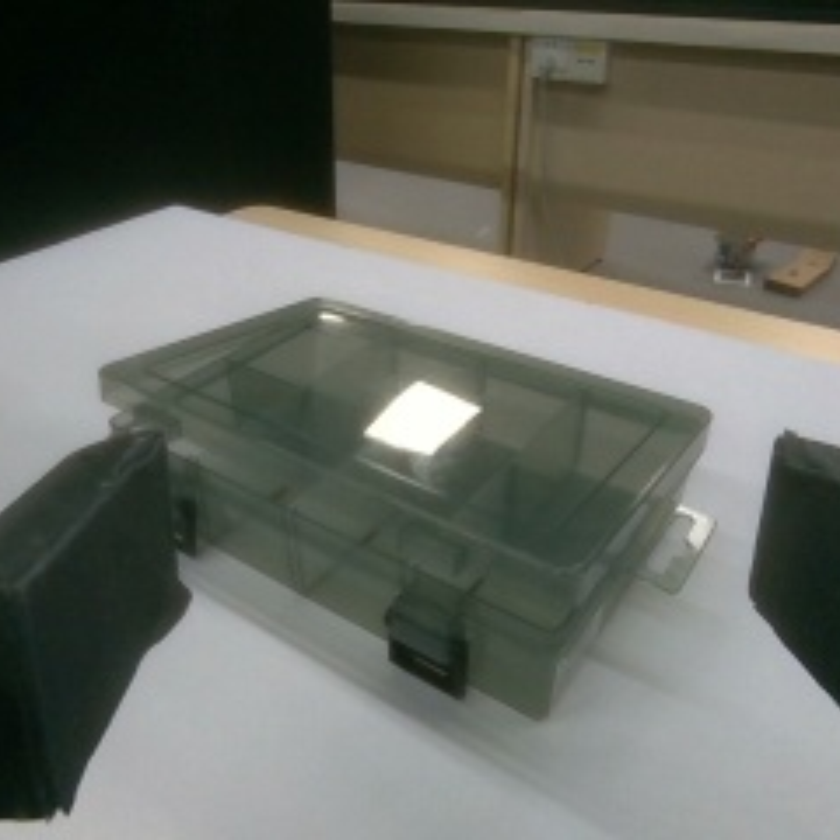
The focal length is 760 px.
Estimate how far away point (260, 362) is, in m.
0.36
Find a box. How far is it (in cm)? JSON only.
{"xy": [348, 495], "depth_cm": 24.3}
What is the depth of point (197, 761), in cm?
22.1
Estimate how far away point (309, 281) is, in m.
0.53
